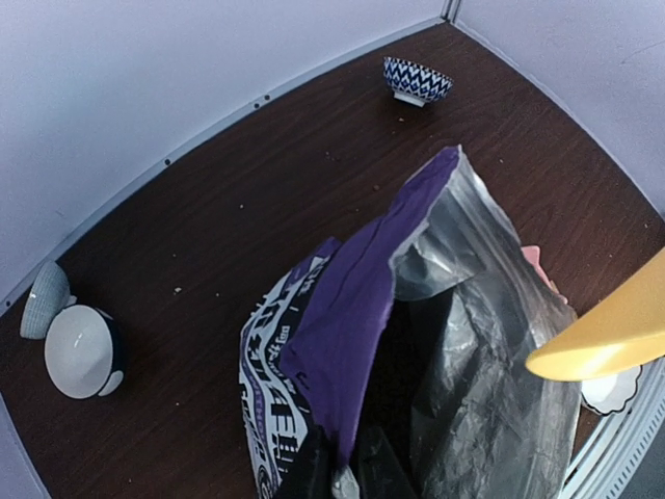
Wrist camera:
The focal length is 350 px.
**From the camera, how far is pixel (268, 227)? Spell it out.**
forty-five centimetres

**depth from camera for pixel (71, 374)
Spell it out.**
thirty-two centimetres

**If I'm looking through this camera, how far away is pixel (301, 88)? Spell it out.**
fifty-four centimetres

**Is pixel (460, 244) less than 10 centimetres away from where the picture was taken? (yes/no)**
no

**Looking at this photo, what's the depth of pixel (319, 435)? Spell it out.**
eight centimetres

